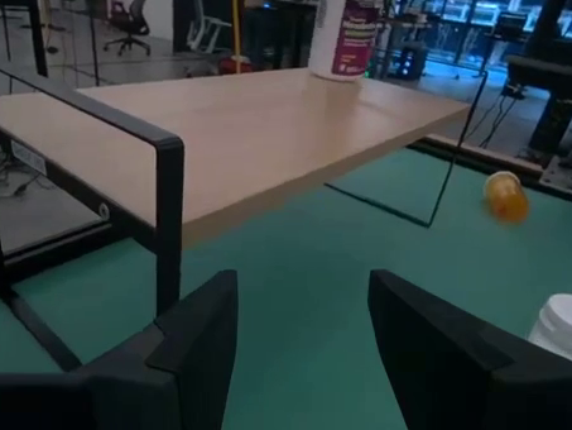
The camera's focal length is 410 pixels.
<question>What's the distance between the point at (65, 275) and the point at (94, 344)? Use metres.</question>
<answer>0.082 meters</answer>
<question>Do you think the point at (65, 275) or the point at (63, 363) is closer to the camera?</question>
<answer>The point at (63, 363)</answer>
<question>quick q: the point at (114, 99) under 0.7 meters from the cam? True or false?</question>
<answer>True</answer>
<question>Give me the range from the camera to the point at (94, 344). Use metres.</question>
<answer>0.271 meters</answer>
